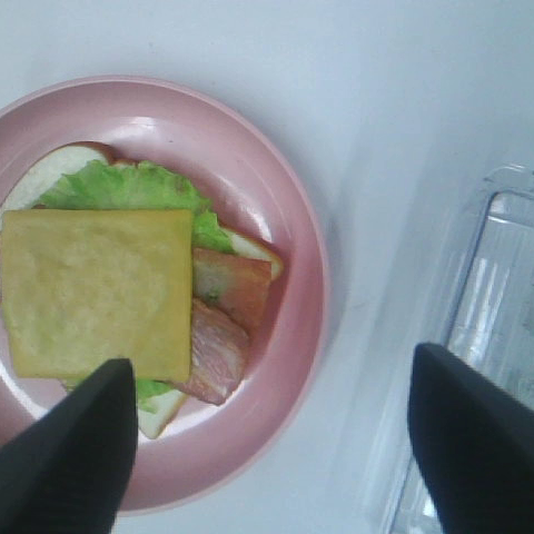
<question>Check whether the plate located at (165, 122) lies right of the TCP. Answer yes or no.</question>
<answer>No.</answer>
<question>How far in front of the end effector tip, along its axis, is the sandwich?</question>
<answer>14.2 centimeters.</answer>
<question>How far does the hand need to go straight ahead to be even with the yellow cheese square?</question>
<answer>13.9 centimeters.</answer>
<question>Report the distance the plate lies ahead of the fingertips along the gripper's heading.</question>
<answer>18.5 centimeters.</answer>
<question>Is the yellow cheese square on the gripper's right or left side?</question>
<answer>Left.</answer>
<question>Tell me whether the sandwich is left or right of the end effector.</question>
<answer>Left.</answer>
